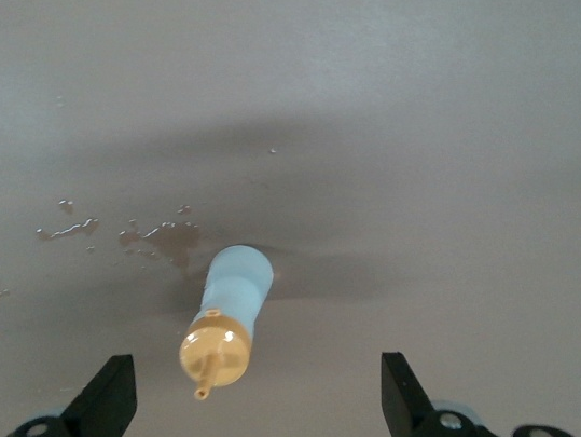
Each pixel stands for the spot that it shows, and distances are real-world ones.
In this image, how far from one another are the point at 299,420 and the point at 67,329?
305mm

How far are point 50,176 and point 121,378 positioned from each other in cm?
38.3

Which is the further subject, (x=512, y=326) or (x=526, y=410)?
(x=526, y=410)

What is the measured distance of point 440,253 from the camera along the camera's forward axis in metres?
0.463

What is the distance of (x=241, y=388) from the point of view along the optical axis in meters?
0.518

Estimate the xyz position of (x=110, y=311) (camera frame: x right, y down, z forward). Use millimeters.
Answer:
(-212, 109, 491)

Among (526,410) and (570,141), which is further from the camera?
(526,410)

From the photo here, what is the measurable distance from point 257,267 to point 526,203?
0.295 m

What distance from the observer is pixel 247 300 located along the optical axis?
37.8 centimetres

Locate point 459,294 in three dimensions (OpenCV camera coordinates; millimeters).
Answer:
(192, 86, 476)

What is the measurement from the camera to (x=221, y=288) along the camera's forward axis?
371 millimetres

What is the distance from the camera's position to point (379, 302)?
0.481 m

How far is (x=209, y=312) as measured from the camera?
0.330 m

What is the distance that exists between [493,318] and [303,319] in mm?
219

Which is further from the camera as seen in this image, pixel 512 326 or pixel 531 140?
pixel 512 326

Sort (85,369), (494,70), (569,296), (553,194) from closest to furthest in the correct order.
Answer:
(494,70)
(553,194)
(569,296)
(85,369)

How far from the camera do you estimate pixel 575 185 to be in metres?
0.438

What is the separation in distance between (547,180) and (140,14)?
44.8 cm

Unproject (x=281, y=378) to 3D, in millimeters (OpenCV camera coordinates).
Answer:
(-11, 194, 512)

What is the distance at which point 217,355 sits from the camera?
1.045 feet

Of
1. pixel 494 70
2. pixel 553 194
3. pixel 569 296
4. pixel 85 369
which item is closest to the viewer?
pixel 494 70

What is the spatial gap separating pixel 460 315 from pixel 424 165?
183mm

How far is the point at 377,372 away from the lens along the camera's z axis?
508 mm
